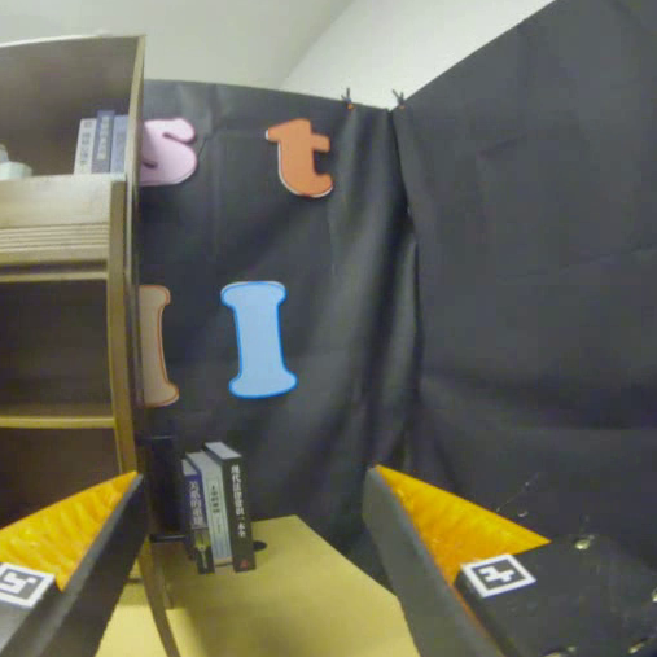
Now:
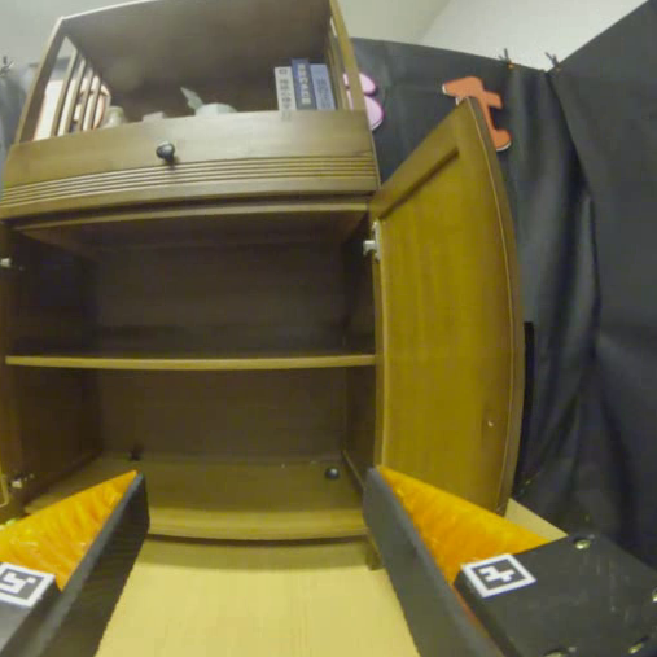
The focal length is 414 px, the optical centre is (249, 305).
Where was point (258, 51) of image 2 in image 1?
[80, 97]
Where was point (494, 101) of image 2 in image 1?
[321, 144]
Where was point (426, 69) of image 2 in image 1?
[254, 113]
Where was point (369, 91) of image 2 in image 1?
[188, 138]
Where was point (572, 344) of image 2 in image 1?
[390, 391]
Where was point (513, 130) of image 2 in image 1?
[338, 173]
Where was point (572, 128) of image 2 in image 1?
[405, 169]
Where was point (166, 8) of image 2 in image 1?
out of view
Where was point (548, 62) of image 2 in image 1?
[393, 100]
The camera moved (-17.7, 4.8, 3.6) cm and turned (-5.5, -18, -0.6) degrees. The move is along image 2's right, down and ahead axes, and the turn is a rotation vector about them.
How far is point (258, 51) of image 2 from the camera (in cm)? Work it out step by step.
In image 1: (80, 97)
Lens distortion: too large to triangulate
Estimated depth: about 84.8 cm
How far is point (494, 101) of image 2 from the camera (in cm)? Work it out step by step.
In image 1: (321, 144)
Lens distortion: too large to triangulate
Estimated depth: about 98.8 cm
